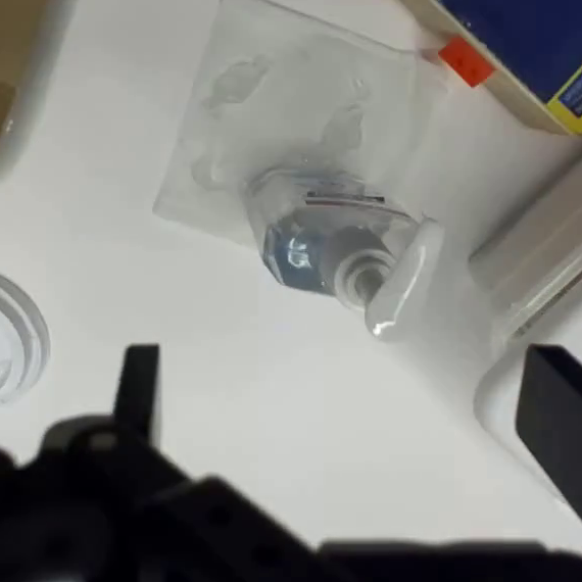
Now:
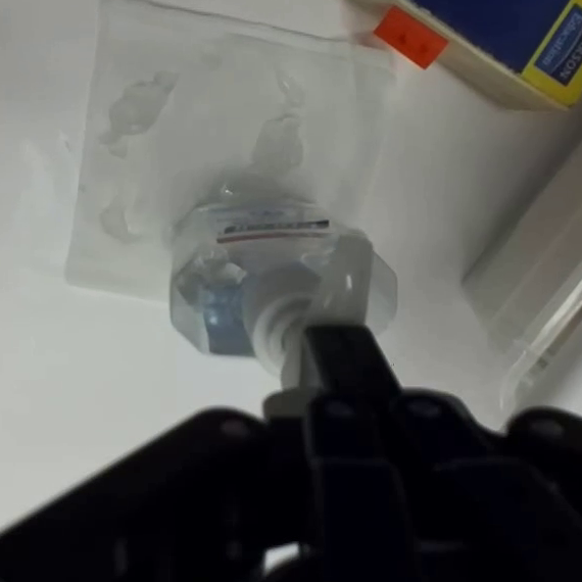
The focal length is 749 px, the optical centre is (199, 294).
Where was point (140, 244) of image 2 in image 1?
[219, 192]
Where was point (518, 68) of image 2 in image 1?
[545, 99]
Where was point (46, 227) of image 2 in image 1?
[146, 168]
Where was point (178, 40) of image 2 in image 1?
[279, 33]
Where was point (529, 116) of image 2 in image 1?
[545, 137]
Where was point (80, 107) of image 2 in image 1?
[191, 75]
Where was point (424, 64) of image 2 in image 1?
[472, 84]
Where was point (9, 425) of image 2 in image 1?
[87, 325]
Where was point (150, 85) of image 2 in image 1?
[251, 66]
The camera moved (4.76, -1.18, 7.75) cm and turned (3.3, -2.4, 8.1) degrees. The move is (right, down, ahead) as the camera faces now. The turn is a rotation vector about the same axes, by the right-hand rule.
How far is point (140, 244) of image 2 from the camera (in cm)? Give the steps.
Match in image 1: (219, 192)
Lens distortion: small
Without the rotation = (219, 192) rotated by (-3.3, 2.4, -8.1) degrees = (239, 231)
Parallax in x = 239 - 140 = 99 px
Pixels from centre = 239 - 199 = 40 px
Depth = (focal length · move right - pixels from centre · move ahead) / parallax = (749 · 4.76 - 40 · 7.75) / 99 = (3565.24 - 310) / 99 = 3255.24 / 99 = 32.9 cm
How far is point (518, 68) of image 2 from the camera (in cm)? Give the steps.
Match in image 1: (545, 99)
Lens distortion: small
Without the rotation = (545, 99) rotated by (-3.3, 2.4, -8.1) degrees = (550, 92)
Parallax in x = 550 - 518 = 32 px
Pixels from centre = 550 - 199 = 351 px
Depth = (focal length · move right - pixels from centre · move ahead) / parallax = (749 · 4.76 - 351 · 7.75) / 32 = (3565.24 - 2720.25) / 32 = 844.99 / 32 = 26.4 cm
